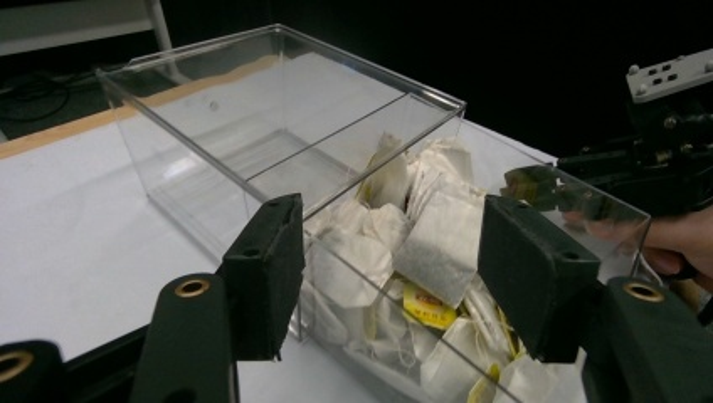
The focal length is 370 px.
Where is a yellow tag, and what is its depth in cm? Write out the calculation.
Pixel: (429, 303)
Edges: (404, 296), (450, 324)
Size in the image = √((450 − 404)² + (324 − 296)²) = 54 px
Physical size ≈ 2.6 cm
Distance from the camera = focal length × physical size ÷ size in the image = 370 × 2.6 ÷ 54 = 17.8 cm
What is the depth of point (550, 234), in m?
0.077
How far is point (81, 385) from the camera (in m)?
0.057
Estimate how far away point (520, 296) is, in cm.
8.0
